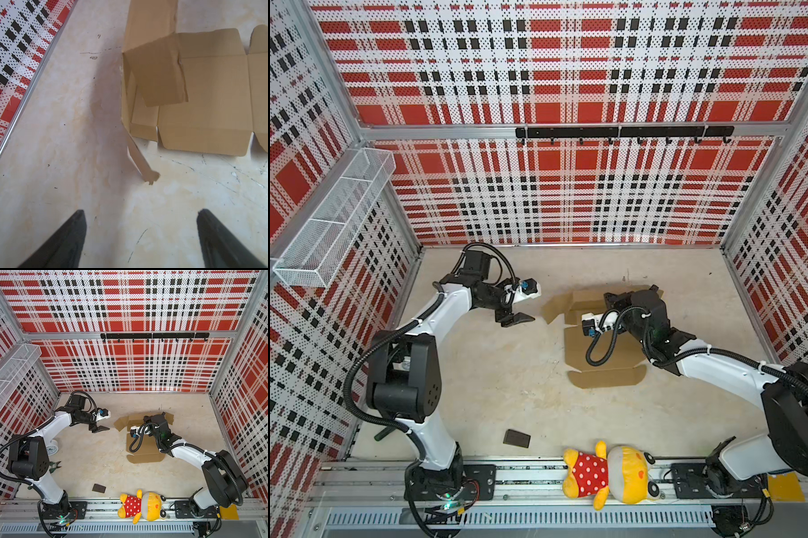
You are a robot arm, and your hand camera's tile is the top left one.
In its own frame, the gripper should go toward the box at (214,97) by 5 inches right and 1 inch up.
The scene depth at the box at (214,97) is 9 inches.
